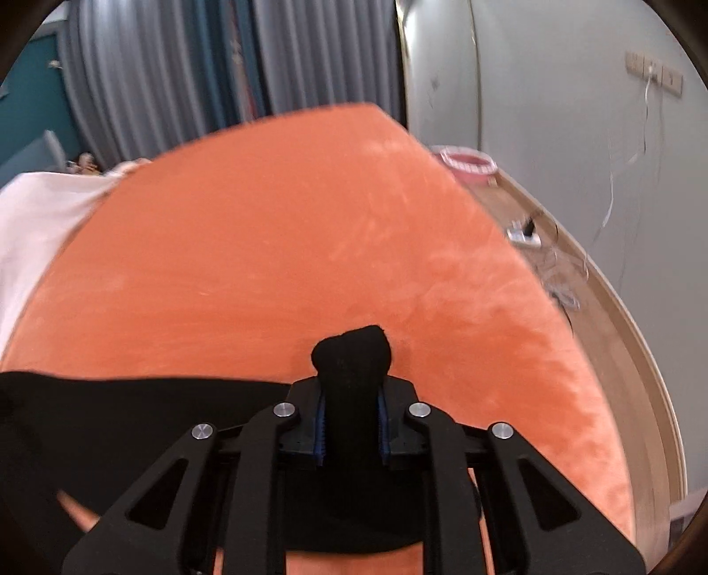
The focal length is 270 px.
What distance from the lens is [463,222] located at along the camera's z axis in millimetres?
314

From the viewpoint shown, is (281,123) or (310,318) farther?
(281,123)

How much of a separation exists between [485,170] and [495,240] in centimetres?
128.5

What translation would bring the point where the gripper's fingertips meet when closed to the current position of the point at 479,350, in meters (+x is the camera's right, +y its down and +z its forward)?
(0.100, 0.013, 0.066)

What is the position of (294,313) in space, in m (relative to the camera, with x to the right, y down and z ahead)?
(-0.052, 0.023, 0.242)

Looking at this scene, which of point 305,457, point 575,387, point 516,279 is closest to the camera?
point 305,457

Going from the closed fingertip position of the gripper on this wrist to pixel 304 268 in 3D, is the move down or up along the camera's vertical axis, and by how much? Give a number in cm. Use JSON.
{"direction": "up", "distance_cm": 5.8}

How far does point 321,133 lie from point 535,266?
949 mm

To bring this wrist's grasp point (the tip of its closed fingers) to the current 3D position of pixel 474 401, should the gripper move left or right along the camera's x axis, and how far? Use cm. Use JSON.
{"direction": "right", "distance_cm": 8.6}

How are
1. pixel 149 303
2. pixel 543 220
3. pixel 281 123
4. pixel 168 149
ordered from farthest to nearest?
pixel 168 149 → pixel 543 220 → pixel 281 123 → pixel 149 303

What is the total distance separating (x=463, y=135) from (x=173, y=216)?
6.199 feet

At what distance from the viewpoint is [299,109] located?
1306 millimetres

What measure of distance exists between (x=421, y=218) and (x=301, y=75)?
1424 mm

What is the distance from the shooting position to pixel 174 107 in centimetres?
113.4

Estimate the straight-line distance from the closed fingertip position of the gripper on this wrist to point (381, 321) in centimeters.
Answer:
10.0

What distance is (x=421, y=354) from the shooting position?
0.201 m

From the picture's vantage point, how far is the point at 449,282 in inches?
9.75

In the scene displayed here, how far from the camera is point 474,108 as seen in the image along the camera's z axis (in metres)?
1.353

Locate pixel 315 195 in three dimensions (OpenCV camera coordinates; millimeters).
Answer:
(-54, -140, 393)

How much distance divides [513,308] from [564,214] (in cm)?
110.9

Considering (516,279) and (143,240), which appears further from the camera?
(143,240)

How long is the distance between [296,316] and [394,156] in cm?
39.3

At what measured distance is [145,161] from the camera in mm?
986

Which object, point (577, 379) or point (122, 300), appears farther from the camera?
point (122, 300)

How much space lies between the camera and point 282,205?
386 mm

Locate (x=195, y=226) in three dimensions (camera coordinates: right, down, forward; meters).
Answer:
(-0.254, -0.101, 0.386)

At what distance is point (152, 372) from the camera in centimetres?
20.8
